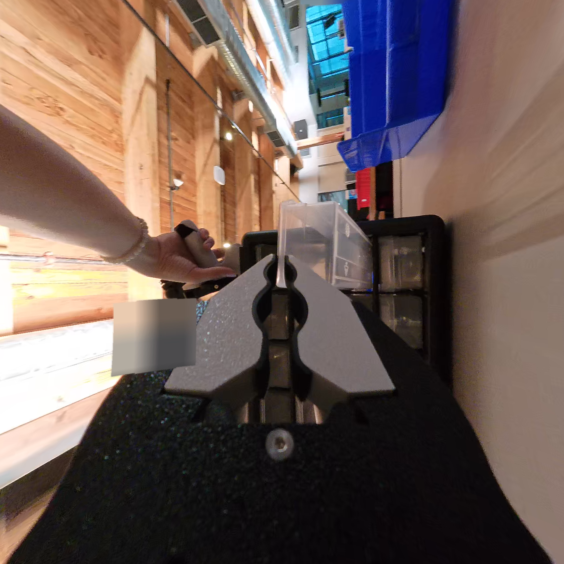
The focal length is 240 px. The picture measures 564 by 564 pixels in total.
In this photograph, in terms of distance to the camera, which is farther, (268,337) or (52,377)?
(52,377)

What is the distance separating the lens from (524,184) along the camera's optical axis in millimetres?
111

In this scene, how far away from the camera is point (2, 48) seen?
5.854 feet

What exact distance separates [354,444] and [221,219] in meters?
4.248

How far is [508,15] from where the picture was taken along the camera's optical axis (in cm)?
12.2

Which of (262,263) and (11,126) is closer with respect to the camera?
(262,263)

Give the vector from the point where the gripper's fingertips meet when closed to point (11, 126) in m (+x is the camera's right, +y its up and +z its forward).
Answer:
(-0.182, 0.090, 0.006)

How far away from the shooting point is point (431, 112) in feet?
0.741

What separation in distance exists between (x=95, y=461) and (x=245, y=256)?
23.9 centimetres

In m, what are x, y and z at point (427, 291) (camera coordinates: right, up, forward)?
(0.132, -0.009, 0.216)

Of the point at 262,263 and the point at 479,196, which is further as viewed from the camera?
the point at 479,196

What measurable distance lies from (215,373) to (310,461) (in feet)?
0.111

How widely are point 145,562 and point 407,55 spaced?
33.1 centimetres

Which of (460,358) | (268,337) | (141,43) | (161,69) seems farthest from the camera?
(161,69)

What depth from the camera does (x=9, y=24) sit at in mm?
1812

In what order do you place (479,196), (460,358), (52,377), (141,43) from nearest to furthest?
(479,196) < (460,358) < (52,377) < (141,43)

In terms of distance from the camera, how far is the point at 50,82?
206.3 cm

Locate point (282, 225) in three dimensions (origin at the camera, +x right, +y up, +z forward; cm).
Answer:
(0.0, 3.3, 14.1)

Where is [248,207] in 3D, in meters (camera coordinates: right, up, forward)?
(-0.699, 1.542, 4.919)

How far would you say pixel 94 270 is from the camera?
243.3 centimetres

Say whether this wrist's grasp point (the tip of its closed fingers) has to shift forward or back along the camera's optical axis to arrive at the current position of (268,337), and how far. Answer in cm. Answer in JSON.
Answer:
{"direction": "forward", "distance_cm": 13.0}

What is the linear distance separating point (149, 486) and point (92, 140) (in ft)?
11.073

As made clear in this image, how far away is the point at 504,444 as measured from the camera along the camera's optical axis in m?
0.130

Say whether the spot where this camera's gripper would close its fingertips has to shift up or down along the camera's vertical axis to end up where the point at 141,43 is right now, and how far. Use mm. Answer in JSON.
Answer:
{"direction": "up", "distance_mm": 2624}

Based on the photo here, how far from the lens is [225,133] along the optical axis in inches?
171.93

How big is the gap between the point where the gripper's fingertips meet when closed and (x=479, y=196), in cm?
13.8

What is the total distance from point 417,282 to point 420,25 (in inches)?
8.80
